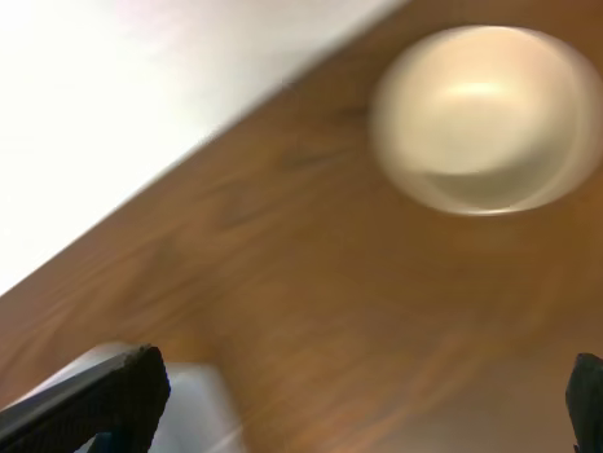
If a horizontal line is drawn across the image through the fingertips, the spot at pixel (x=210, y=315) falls above it.
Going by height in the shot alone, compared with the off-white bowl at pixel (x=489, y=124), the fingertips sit lower.
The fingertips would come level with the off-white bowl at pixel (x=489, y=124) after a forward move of 33 cm.
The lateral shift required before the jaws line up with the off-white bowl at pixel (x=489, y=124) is 12 cm right.
